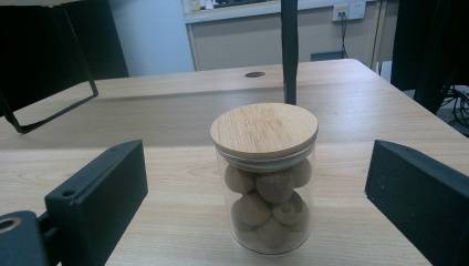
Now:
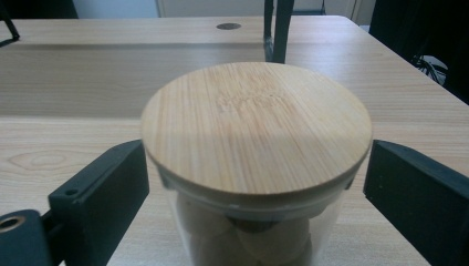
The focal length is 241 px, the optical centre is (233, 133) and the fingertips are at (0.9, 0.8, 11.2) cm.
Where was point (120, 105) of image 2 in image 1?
[173, 136]
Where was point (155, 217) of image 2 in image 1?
[205, 204]
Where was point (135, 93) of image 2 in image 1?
[186, 129]
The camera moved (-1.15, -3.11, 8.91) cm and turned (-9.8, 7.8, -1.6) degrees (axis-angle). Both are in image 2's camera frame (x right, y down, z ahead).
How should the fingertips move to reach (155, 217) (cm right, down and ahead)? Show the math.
Match in image 1: (205, 204)
Lens distortion: small
Without the rotation = (205, 204) rotated by (9.8, -7.8, 1.6) degrees = (171, 161)
Shift in y = 161 - 217 = -56 px
Pixels from centre = 161 - 133 = 28 px
Depth = (focal length * move down - pixels from centre * move ahead) / shift = (241 * (-3.11) - 28 * 8.91) / (-56) = (-749.51 - 249.48) / (-56) = -998.99 / (-56) = 17.8 cm
Right of the camera = (x - centre x) * depth / focal length = (155 - 233) * 17.8 / 241 = -5.8 cm
Down from the camera = (y - centre y) * depth / focal length = (217 - 133) * 17.8 / 241 = 6.2 cm
Offset = (right, down, depth) - fingertips = (-5.8, 6.2, 17.8) - (0.9, 0.8, 11.2) = (-6.7, 5.4, 6.6) cm
Would closing now pinch that exact spot? no
